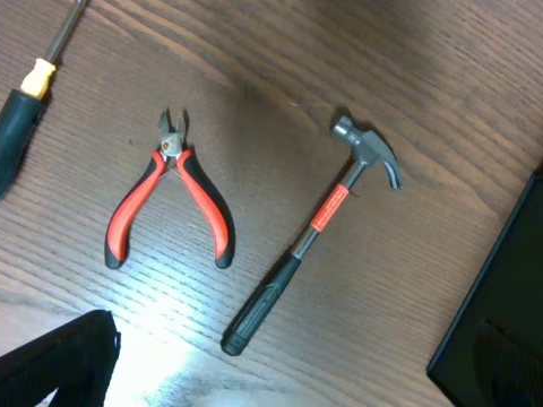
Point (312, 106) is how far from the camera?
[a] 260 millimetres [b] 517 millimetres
[a] 260 millimetres
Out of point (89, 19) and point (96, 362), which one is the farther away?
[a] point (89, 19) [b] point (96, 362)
[a] point (89, 19)
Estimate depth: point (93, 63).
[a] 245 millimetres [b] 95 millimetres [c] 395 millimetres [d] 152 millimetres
[a] 245 millimetres
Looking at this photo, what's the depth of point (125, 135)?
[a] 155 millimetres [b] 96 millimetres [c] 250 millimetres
[c] 250 millimetres
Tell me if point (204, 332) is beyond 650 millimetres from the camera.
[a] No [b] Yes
[a] No
